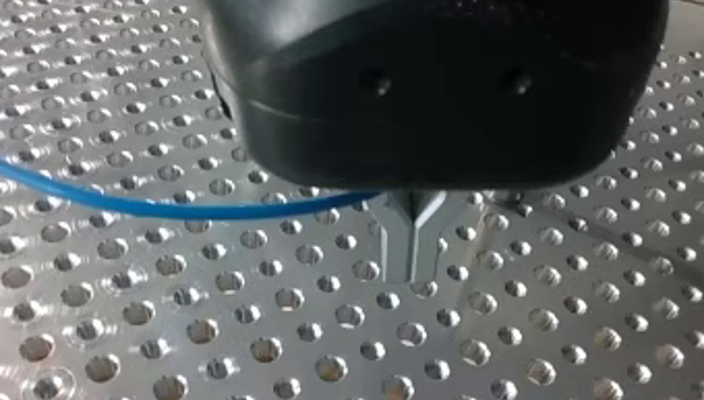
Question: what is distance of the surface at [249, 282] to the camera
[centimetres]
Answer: 20.2 cm

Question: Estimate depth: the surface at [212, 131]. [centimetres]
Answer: 25.4 cm

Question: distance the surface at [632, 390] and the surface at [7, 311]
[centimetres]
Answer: 18.8 cm

